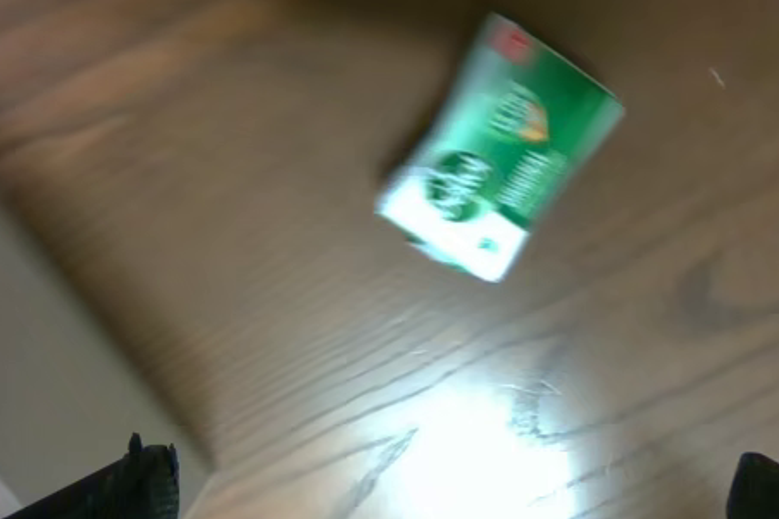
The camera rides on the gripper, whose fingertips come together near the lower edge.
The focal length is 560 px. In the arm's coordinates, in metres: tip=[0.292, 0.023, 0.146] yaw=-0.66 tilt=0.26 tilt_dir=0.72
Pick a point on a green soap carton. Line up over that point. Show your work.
Green soap carton: pixel (531, 114)
Where the gripper would land: (434, 308)
Offset right in the image ~ 0.034 m
Offset up in the image ~ 0.080 m
Image right, in the arm's axes = (cos(yaw), sin(yaw)) = (cos(-0.66), sin(-0.66)) = (0.790, -0.613)
Image up, in the arm's axes = (-sin(yaw), cos(yaw)) = (0.613, 0.790)
Move = offset right * image right + offset up * image up = 0.034 * (0.790, -0.613) + 0.080 * (0.613, 0.790) = (0.076, 0.042) m
Target = tip + move = (0.292, 0.023) + (0.076, 0.042) = (0.368, 0.065) m
Distance to move = sqrt(0.076**2 + 0.042**2) = 0.087 m
Already lined up (within 0.02 m)? 0.087 >= 0.02, so no
